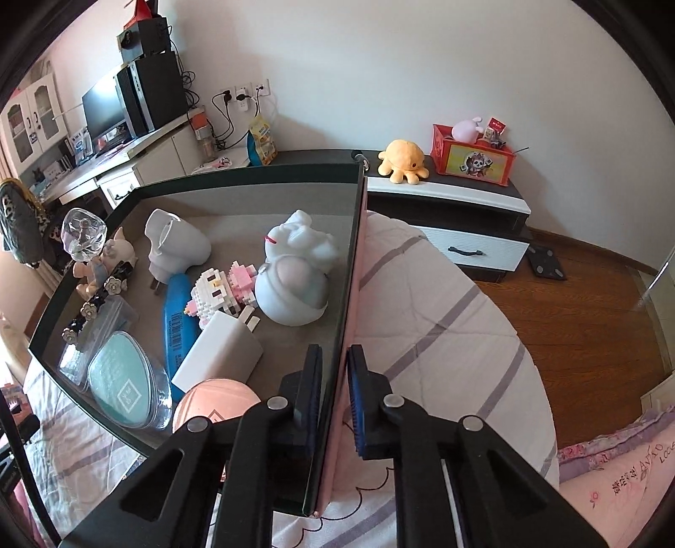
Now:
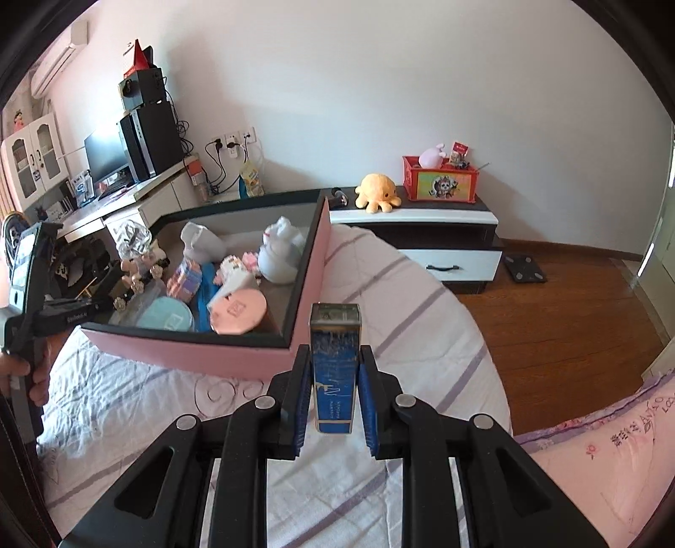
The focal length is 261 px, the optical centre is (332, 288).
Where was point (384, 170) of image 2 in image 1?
[410, 137]
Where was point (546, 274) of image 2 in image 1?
[566, 272]
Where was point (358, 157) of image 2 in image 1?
[383, 120]
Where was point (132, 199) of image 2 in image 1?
[125, 157]
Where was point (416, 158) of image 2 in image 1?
[448, 129]
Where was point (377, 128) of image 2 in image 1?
[408, 91]
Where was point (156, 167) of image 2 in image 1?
[155, 121]
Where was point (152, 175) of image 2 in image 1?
[151, 130]
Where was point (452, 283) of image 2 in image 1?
[472, 268]
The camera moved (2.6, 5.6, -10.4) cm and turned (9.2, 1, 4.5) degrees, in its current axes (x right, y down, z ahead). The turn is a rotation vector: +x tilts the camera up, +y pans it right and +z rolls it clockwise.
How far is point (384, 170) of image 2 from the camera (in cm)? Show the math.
Same point in image 1: (410, 137)
Lens distortion: too large to triangulate
Depth ≈ 118.6 cm
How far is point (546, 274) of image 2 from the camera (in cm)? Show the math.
Same point in image 1: (566, 272)
Lens distortion: too large to triangulate
Depth ≈ 117.6 cm
